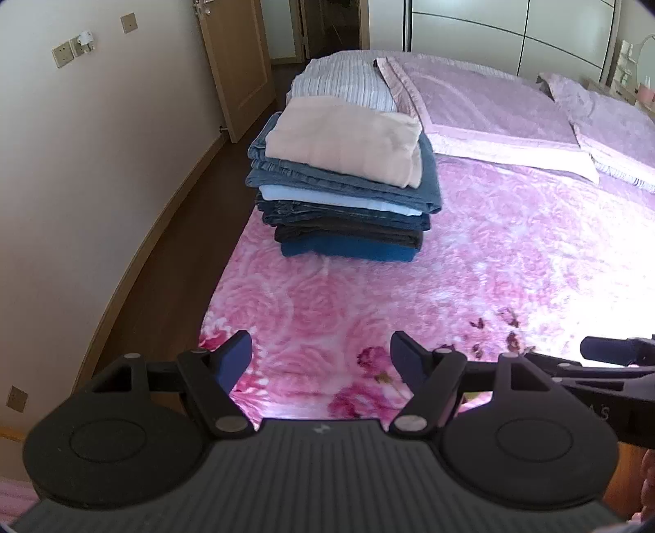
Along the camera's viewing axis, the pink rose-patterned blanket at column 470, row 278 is 56.9 cm out.
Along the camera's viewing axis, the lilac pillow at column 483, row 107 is 73.2 cm out.
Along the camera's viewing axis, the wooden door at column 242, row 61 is 176.7 cm out.
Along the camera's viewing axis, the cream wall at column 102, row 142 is 96.8 cm out.
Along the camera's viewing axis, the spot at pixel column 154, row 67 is 110.9 cm out.
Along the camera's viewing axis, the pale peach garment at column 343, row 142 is 47.0 cm out.
